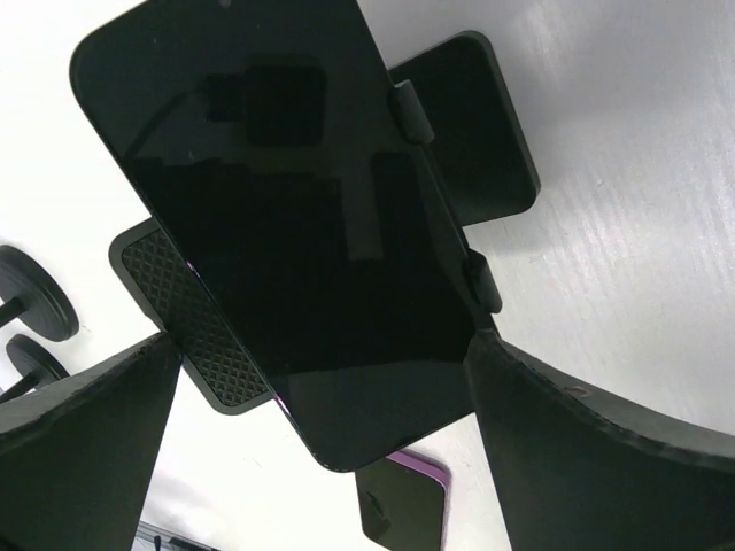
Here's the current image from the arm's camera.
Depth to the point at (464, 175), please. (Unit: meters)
About 0.199 meters from the camera.

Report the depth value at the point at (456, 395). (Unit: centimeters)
15.7 centimeters or so.

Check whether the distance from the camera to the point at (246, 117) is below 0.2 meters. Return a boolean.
True

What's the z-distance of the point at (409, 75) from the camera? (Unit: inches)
7.4 inches or so.

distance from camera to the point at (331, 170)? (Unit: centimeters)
12.6 centimeters from the camera.

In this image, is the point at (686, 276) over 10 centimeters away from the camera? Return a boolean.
True

